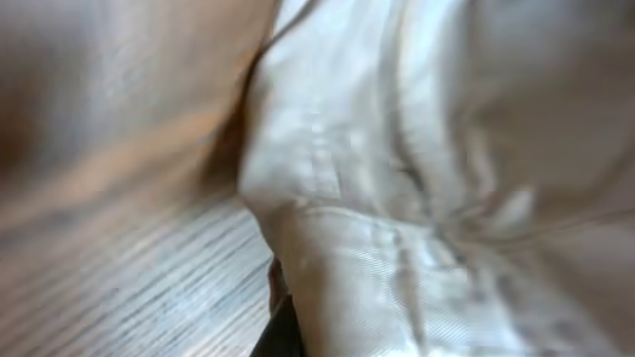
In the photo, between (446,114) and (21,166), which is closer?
(21,166)

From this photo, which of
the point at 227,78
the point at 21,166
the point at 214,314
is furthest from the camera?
the point at 214,314

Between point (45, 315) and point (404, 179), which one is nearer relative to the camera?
point (45, 315)

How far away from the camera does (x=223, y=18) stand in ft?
0.431

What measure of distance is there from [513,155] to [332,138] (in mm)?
100

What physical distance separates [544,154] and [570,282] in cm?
6.3

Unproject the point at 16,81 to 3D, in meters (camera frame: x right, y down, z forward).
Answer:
(-0.081, -0.026, 0.103)

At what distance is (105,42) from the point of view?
113 millimetres

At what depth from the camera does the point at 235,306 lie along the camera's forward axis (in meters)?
0.164

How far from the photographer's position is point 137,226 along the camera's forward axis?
0.433 feet

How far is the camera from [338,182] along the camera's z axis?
0.155m

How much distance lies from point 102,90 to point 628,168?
0.237 metres

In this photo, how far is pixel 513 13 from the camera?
0.640ft

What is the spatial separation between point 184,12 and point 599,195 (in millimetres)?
206

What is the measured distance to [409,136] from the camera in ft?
0.589

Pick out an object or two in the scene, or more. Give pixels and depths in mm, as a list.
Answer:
- cloth [456, 166]: 188 mm

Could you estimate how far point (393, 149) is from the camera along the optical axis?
6.93 inches

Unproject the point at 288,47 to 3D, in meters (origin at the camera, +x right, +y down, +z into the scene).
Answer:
(-0.011, -0.048, 0.145)
